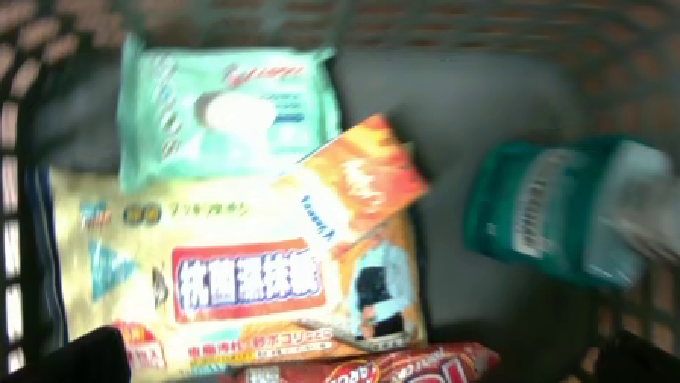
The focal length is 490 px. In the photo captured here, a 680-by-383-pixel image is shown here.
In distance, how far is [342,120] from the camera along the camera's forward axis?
0.312 meters

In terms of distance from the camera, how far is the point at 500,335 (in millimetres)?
332

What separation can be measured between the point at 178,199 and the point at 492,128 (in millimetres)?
205

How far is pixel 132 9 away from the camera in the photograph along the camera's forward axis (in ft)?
0.783

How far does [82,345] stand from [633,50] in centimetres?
30.0

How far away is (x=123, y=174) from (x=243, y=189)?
0.067m

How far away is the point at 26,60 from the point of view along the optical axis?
0.263 metres

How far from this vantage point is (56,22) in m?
0.247

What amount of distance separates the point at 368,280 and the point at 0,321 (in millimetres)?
198

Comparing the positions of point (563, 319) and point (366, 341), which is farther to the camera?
point (563, 319)

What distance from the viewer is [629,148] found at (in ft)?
0.673

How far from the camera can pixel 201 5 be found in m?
0.235

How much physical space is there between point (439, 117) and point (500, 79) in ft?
0.164

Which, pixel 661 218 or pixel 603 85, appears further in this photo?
pixel 603 85

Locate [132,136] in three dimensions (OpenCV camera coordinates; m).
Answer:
(-0.117, -0.031, 0.281)

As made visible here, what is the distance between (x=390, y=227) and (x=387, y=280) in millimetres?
31

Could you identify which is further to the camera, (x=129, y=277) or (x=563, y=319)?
(x=563, y=319)

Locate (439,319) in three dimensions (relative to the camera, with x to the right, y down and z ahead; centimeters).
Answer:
(6.6, 8.5, 32.7)

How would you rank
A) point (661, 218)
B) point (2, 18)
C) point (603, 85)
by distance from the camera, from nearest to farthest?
1. point (661, 218)
2. point (2, 18)
3. point (603, 85)

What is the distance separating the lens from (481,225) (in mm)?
294

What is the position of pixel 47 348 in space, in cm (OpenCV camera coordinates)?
(-17.4, 9.4, 30.1)

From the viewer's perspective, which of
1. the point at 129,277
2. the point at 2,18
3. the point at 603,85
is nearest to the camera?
the point at 2,18

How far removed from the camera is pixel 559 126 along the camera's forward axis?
332 mm
